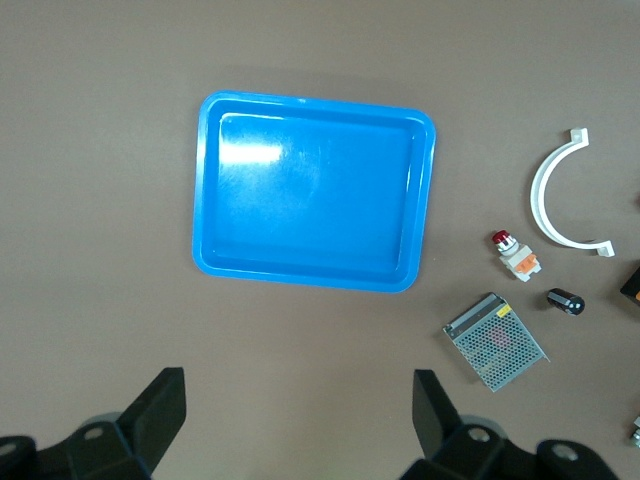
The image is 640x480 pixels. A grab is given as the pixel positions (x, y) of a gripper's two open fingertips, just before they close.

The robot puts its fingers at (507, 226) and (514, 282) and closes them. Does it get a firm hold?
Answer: Yes

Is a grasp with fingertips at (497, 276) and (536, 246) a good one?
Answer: Yes

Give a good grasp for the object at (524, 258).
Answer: [[495, 265], [526, 241]]

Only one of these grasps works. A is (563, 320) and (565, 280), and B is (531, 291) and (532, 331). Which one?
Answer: A

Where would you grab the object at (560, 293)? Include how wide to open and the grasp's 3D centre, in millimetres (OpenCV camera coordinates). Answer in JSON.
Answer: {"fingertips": [[554, 314], [570, 285]], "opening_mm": 50, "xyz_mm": [367, 86, 590]}

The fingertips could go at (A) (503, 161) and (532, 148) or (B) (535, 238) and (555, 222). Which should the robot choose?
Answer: B

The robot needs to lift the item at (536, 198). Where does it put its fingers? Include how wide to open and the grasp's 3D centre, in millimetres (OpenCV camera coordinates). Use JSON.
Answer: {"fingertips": [[520, 218], [549, 207]], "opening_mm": 47, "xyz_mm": [323, -48, 587]}

